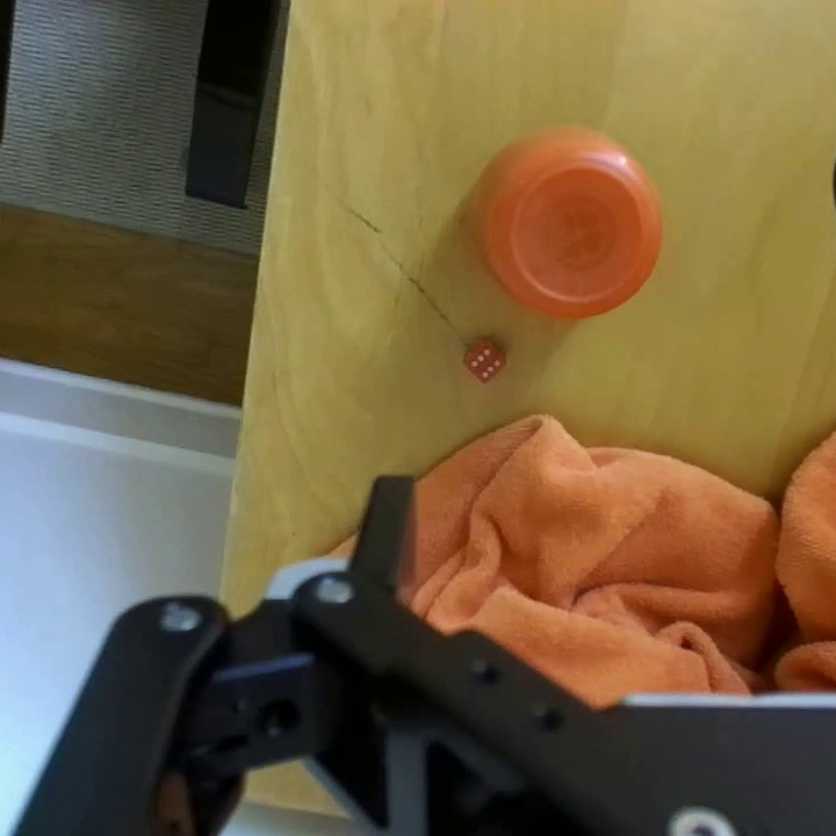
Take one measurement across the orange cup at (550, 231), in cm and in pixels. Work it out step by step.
Physical span ≈ 6.0 cm
Endpoints: (488, 263), (650, 182)
Span in pixels = √((650 − 488)² + (263 − 182)²) = 181 px
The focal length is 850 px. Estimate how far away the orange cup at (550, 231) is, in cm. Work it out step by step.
Depth = focal length × physical span ÷ span in pixels = 850 × 6.0 ÷ 181 = 28.2 cm
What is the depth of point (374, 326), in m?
0.415
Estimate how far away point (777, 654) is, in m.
0.453
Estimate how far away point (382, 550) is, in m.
0.127
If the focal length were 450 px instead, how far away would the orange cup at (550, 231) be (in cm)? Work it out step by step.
Depth = focal length × physical span ÷ span in pixels = 450 × 6.0 ÷ 181 = 14.9 cm
